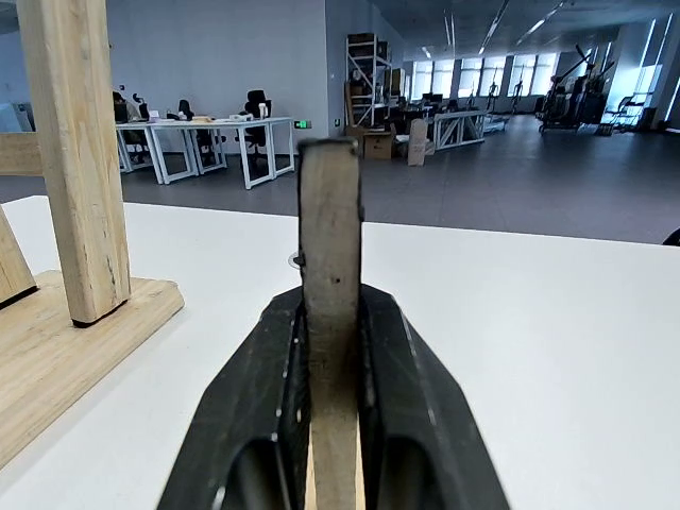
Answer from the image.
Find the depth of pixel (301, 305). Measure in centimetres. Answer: around 8.1 centimetres
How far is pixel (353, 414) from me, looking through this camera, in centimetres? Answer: around 8.3 centimetres
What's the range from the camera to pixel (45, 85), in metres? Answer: around 0.143 metres
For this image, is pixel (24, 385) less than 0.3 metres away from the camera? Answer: yes
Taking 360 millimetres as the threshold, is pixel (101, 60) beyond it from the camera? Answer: no
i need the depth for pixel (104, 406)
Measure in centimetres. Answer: around 16.7 centimetres
